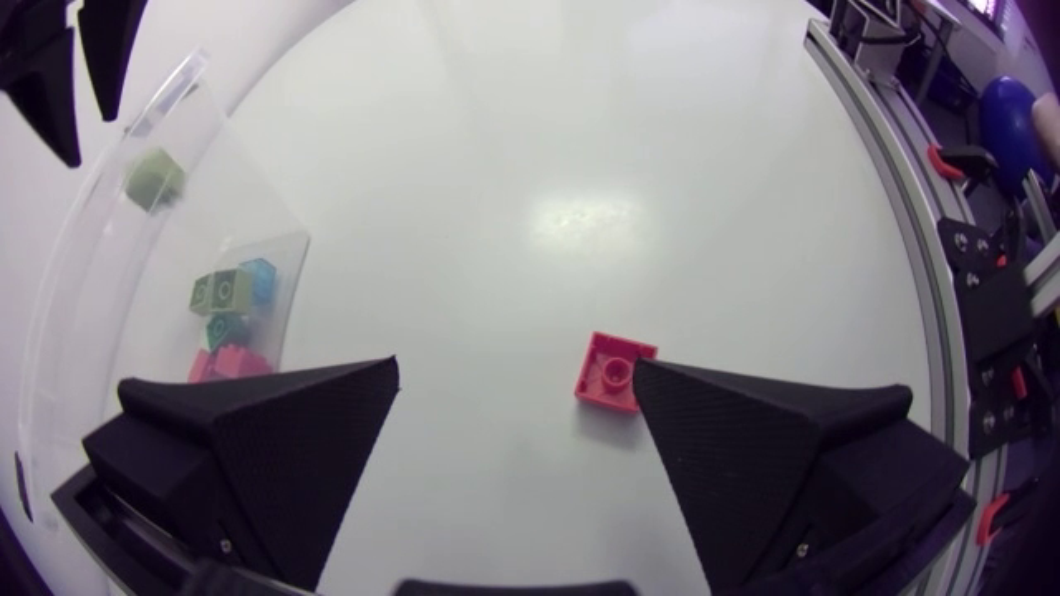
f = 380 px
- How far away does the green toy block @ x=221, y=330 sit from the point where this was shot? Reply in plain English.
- Looks like 173 millimetres.
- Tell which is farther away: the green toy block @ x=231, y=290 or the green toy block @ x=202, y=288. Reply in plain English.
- The green toy block @ x=231, y=290 sits farther back.
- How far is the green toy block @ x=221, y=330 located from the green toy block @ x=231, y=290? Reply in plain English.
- Approximately 27 millimetres.
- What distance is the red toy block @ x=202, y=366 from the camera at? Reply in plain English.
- Roughly 153 millimetres.
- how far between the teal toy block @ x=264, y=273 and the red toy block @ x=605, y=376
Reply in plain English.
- Approximately 227 millimetres.
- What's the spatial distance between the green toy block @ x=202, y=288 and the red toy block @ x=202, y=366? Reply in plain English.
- About 45 millimetres apart.
